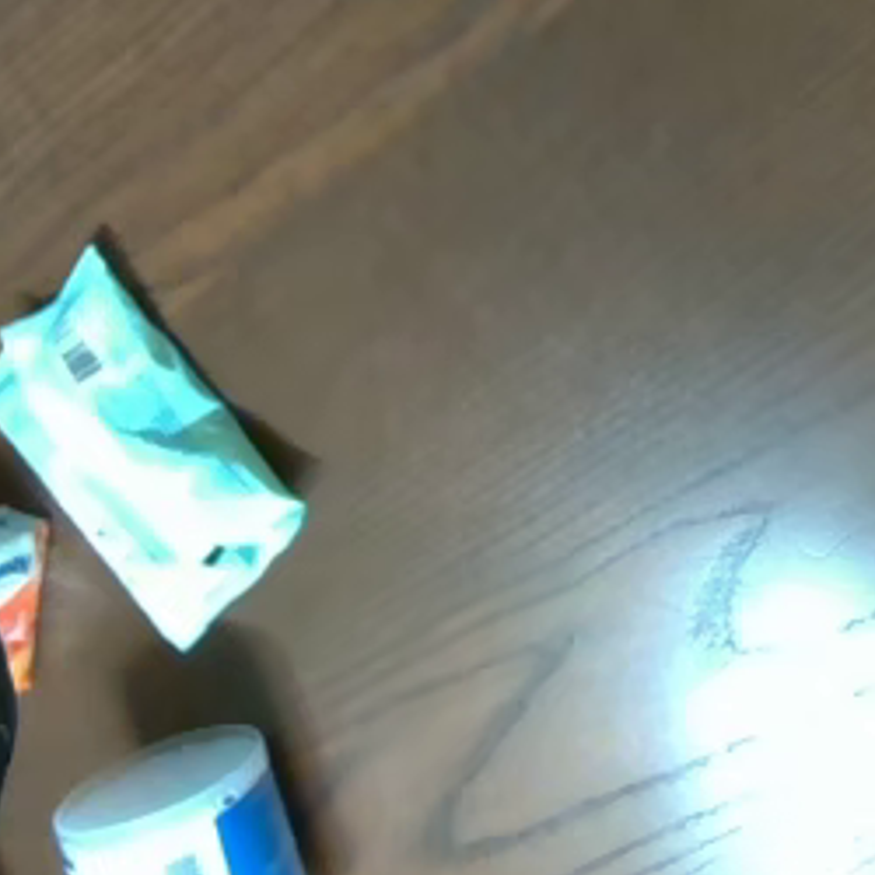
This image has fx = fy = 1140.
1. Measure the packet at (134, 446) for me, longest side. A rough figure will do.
0.13 m
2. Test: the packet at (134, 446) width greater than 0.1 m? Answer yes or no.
no
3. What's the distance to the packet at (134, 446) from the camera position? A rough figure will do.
0.41 m
